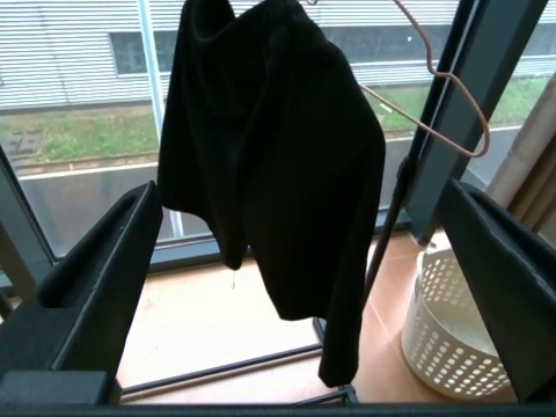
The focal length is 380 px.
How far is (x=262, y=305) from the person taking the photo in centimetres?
146.7

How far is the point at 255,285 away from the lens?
1.525 metres

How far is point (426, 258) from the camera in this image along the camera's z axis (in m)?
1.188

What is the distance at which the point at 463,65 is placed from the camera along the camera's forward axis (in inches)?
49.70

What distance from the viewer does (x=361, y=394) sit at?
1227 millimetres

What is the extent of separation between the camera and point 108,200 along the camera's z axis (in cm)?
139.6

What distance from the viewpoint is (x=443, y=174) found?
4.923 feet

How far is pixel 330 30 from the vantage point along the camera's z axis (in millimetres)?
1112
